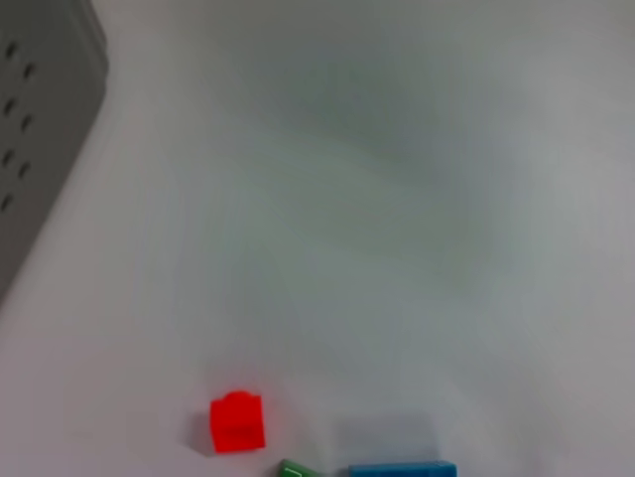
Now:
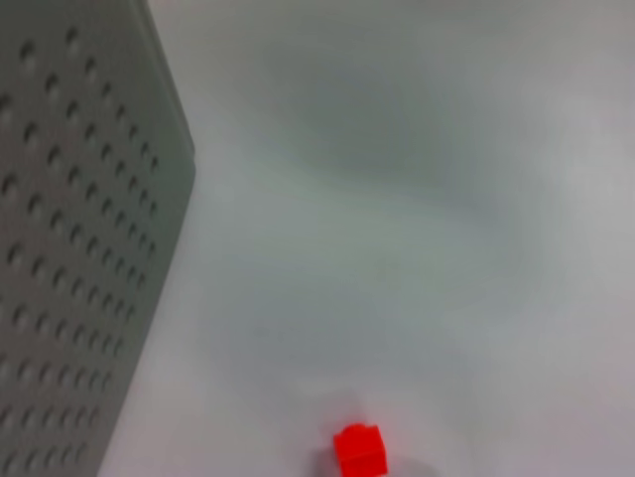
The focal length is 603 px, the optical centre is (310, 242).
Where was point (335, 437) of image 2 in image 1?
[214, 401]
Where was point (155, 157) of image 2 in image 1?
[31, 63]
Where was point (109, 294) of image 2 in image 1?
out of view
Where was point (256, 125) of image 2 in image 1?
[184, 52]
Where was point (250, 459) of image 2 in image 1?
[122, 413]
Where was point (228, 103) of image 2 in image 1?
[157, 22]
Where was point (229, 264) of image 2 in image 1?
[131, 202]
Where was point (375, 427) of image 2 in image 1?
[258, 397]
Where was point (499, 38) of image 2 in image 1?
out of view
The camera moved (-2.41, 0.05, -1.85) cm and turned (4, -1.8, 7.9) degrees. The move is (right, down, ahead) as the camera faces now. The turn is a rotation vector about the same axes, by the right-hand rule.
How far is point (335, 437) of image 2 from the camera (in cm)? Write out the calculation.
In image 1: (214, 401)
Lens distortion: small
With the camera's turn undone = (214, 401) rotated by (-4, 1.8, -7.9) degrees = (257, 457)
Disparity in x = 257 - 335 = -78 px
Pixels from centre = 257 - 310 = -53 px
Depth = (focal length * move right - pixels from centre * move ahead) / disparity = (603 * (-2.41) - (-53) * (-1.85)) / (-78) = (-1453.23 - 98.05) / (-78) = -1551.28 / (-78) = 19.9 cm
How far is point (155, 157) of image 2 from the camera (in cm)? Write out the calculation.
In image 1: (31, 63)
Lens distortion: small
With the camera's turn undone = (31, 63) rotated by (-4, 1.8, -7.9) degrees = (39, 147)
Disparity in x = 39 - 155 = -116 px
Pixels from centre = 39 - 310 = -271 px
Depth = (focal length * move right - pixels from centre * move ahead) / disparity = (603 * (-2.41) - (-271) * (-1.85)) / (-116) = (-1453.23 - 501.35) / (-116) = -1954.58 / (-116) = 16.8 cm
